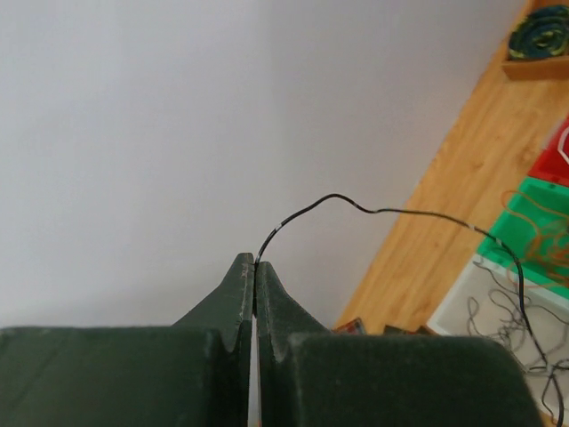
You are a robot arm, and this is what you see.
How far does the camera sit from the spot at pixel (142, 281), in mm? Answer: ~517 mm
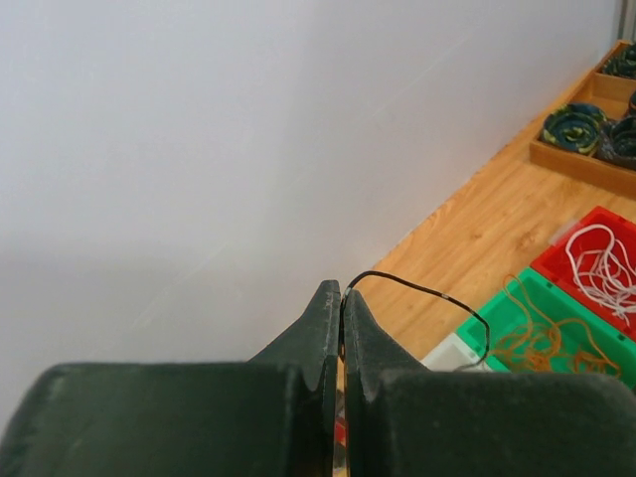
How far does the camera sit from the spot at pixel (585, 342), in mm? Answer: ~456 mm
